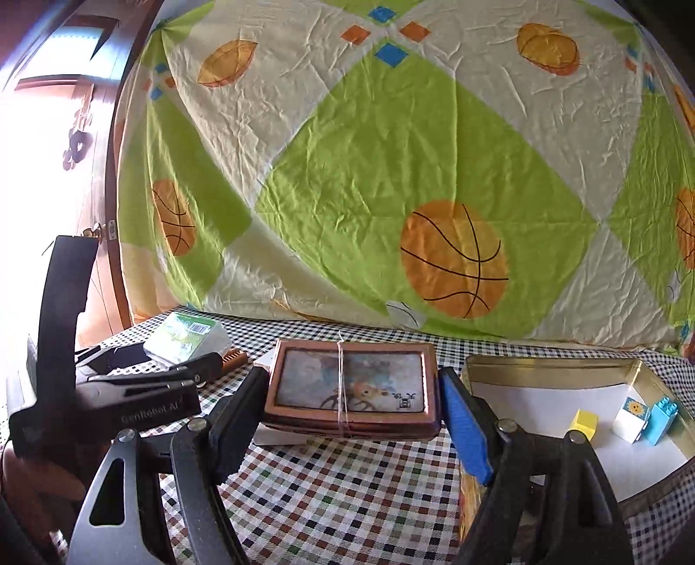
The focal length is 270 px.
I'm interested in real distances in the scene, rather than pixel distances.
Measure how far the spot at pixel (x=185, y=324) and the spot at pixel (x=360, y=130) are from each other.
Best guess: 316 mm.
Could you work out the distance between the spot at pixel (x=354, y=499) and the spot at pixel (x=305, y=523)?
The distance is about 41 mm.
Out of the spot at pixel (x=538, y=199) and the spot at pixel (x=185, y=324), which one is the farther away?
The spot at pixel (x=538, y=199).
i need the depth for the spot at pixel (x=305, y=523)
Somewhere near 134 mm.
